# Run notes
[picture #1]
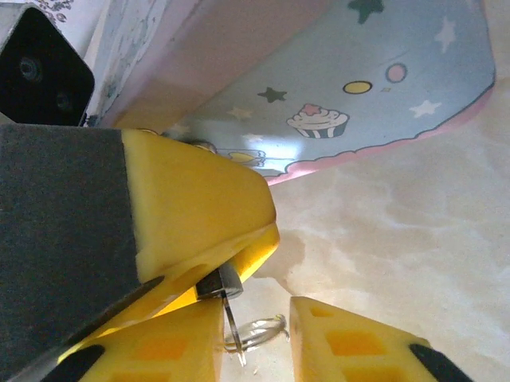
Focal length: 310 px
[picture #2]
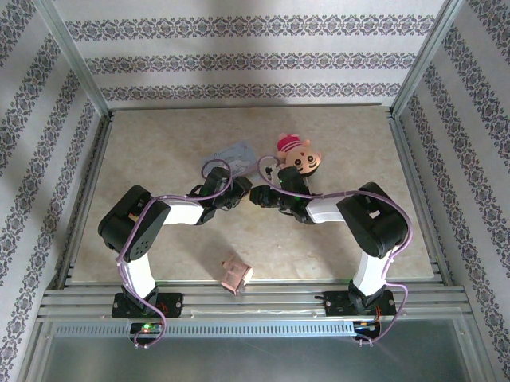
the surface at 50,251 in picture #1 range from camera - 5.4 centimeters
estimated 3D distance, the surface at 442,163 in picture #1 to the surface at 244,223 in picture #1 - 7.8 centimeters
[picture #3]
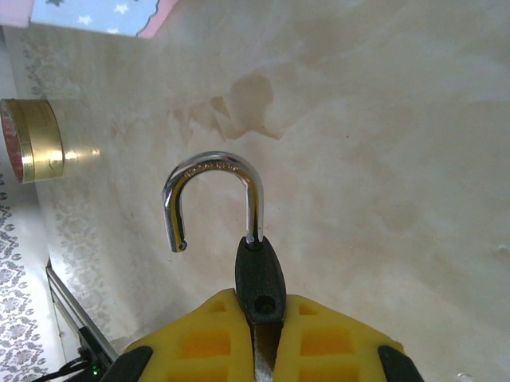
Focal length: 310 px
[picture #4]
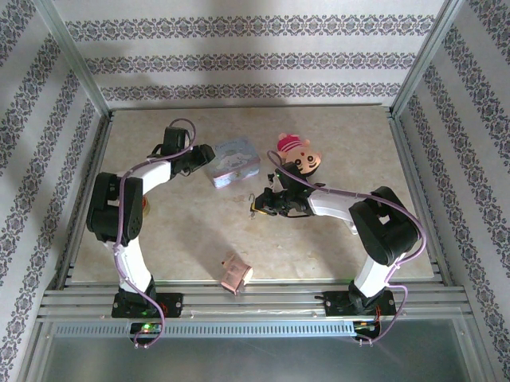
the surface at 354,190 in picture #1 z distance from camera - 13.3 centimeters
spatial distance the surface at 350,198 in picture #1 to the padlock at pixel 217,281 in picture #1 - 7.1 centimeters
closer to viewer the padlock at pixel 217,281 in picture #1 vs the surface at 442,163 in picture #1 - The padlock at pixel 217,281 in picture #1
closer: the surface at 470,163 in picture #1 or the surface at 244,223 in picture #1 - The surface at 244,223 in picture #1
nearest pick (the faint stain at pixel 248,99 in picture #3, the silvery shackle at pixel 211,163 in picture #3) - The silvery shackle
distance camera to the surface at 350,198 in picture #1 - 13.3 centimeters
